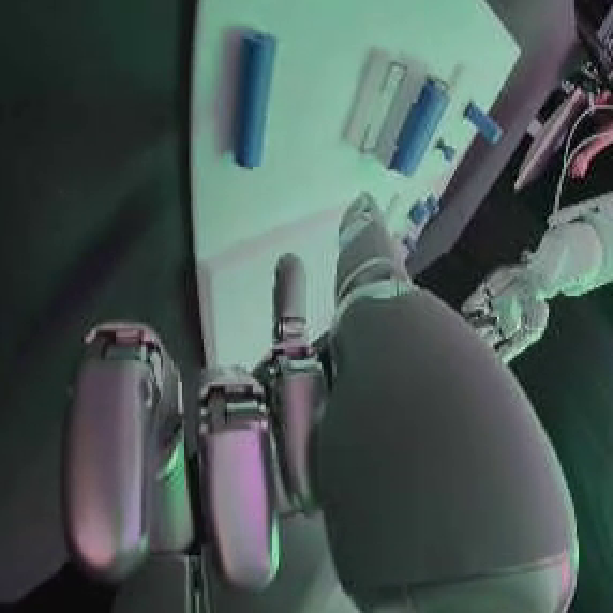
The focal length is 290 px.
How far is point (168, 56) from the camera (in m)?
0.08
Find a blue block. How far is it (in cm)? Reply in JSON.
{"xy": [258, 50], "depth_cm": 8.7}
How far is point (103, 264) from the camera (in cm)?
10.9
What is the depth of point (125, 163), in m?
0.09
